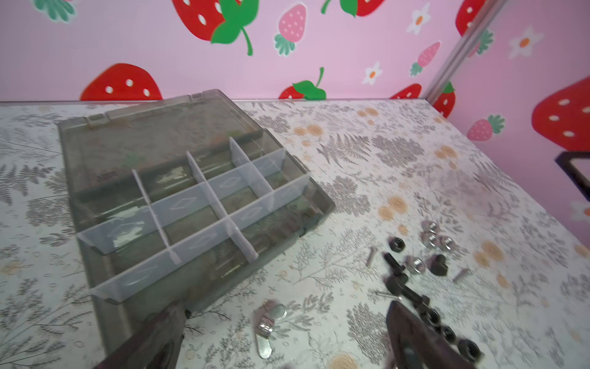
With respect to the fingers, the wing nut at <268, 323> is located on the left.
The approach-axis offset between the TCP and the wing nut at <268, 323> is 0.094 meters.
